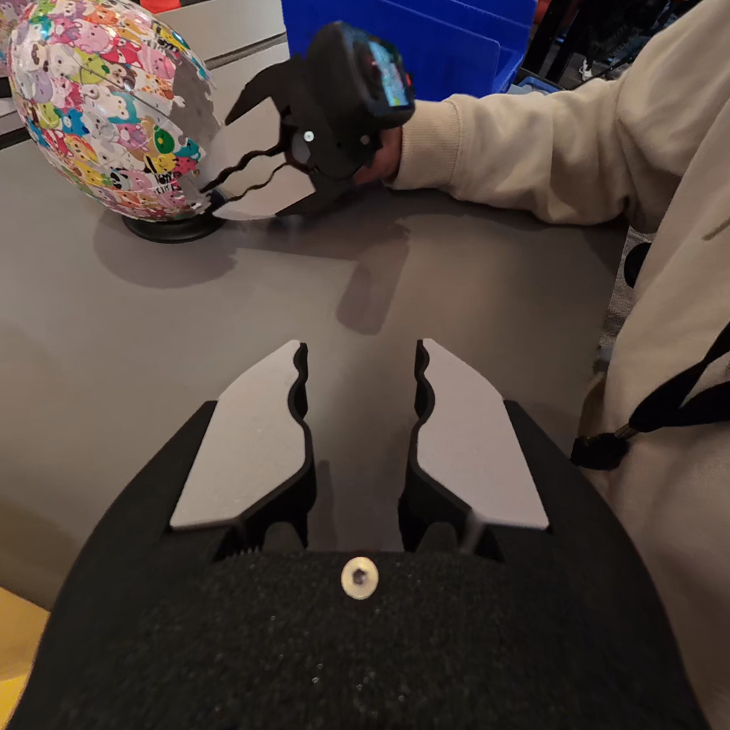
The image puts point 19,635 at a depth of five inches.
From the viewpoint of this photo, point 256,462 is three inches away.
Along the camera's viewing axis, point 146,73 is seven inches out.
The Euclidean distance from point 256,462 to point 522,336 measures ten inches.
